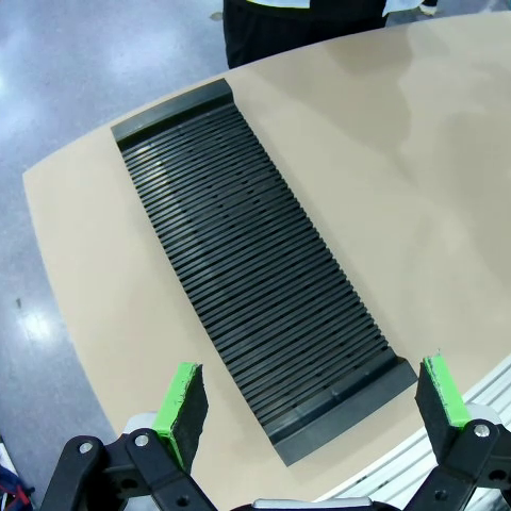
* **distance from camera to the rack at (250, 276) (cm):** 45.2
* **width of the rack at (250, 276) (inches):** 6.9
